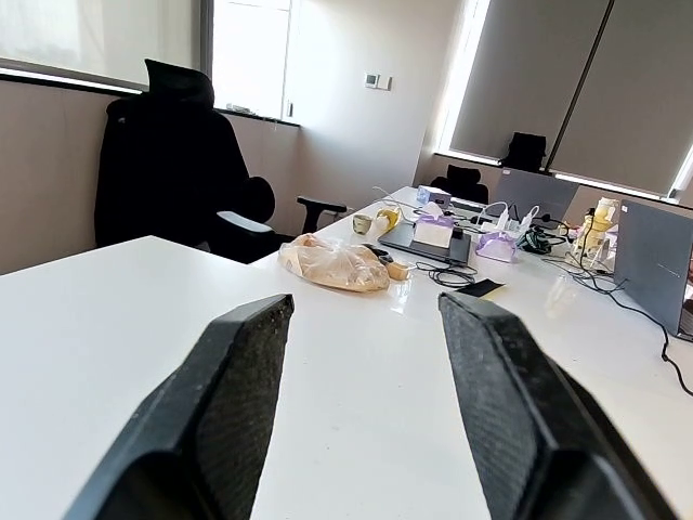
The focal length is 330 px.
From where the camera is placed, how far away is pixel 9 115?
840 mm

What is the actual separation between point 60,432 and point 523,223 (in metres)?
1.26

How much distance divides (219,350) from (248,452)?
0.076 ft

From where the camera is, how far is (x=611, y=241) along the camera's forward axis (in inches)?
38.62

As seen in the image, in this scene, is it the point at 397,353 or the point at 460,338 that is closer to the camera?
the point at 460,338

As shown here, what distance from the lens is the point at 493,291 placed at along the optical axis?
695 mm

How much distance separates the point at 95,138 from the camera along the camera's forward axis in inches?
41.69

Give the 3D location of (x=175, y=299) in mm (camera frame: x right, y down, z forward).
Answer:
(-242, 24, 438)

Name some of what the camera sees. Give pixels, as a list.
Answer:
- crinkled clear plastic bag (334,267)

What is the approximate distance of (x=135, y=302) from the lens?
417 mm

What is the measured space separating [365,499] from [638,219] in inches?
36.51

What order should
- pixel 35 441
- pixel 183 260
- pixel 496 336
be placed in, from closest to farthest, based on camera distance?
pixel 496 336 < pixel 35 441 < pixel 183 260

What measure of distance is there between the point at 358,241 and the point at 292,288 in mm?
329

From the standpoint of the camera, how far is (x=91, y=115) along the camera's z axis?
103.1 centimetres

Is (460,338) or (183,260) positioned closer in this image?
(460,338)

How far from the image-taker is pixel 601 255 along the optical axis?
3.287 feet

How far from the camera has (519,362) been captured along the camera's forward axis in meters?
0.06

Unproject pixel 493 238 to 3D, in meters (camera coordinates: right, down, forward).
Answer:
(0.385, -0.121, 0.937)
